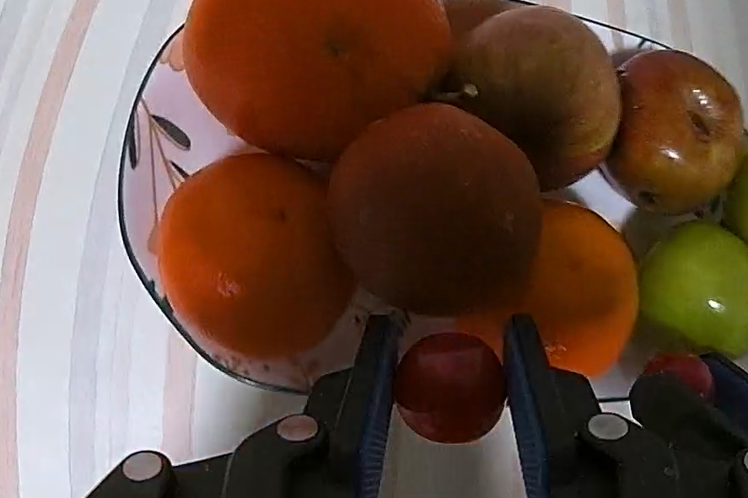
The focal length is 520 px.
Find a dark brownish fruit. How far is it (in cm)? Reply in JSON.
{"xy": [434, 209], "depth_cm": 11.2}
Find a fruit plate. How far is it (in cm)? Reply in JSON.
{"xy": [147, 129], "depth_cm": 15.6}
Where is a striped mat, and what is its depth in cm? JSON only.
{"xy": [21, 146], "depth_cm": 16.2}
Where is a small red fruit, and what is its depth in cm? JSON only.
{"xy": [449, 388], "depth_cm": 10.8}
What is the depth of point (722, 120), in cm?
17.2
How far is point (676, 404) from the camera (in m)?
0.129
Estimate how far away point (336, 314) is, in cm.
14.5
